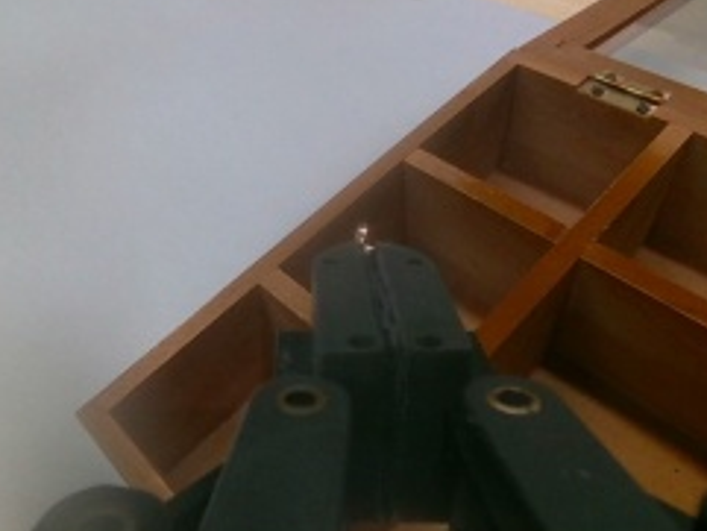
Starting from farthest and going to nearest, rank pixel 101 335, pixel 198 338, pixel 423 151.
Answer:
pixel 101 335 > pixel 423 151 > pixel 198 338

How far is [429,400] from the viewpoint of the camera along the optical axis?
81 millimetres

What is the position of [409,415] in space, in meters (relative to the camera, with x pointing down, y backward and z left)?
(0.019, -0.081, -0.007)

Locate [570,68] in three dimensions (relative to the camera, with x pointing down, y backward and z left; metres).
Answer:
(-0.069, -0.228, -0.076)

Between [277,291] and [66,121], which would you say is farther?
[66,121]

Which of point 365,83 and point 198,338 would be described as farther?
point 365,83

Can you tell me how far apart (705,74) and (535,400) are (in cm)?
27.6

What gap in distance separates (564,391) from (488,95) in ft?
0.342

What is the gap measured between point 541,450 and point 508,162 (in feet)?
0.702

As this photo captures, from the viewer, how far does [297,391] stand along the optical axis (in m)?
0.074

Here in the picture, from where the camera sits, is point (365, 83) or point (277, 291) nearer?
point (277, 291)

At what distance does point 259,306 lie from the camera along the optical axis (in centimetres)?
18.9

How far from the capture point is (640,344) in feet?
0.595

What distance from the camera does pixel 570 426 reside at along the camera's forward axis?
0.222 feet

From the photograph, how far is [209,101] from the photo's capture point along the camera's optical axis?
32.1cm

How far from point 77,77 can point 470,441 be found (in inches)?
13.72

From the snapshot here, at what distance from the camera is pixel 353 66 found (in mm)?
326

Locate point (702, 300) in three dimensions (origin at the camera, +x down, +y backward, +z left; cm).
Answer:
(0.9, -16.5, -8.7)

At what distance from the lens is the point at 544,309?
17.8 cm

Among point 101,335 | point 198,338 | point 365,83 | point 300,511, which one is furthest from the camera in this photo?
point 365,83

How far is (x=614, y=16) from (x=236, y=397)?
20.7cm

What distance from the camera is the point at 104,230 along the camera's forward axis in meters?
0.273

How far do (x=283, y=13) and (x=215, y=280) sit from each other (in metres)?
0.190
